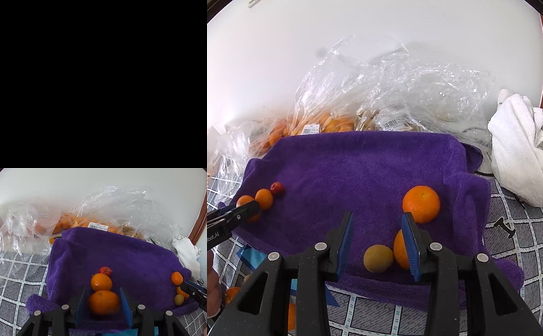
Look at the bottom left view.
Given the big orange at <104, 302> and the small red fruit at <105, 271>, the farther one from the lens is the small red fruit.
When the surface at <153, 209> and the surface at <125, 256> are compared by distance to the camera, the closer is the surface at <125, 256>.
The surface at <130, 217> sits 32.4 cm from the camera.
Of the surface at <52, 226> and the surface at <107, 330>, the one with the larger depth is the surface at <52, 226>.
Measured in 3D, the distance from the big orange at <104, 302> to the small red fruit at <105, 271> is 6.4 cm.
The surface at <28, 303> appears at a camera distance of 6.5 cm.
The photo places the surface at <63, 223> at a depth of 26.7 cm.
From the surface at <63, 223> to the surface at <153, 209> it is 33.8 cm.
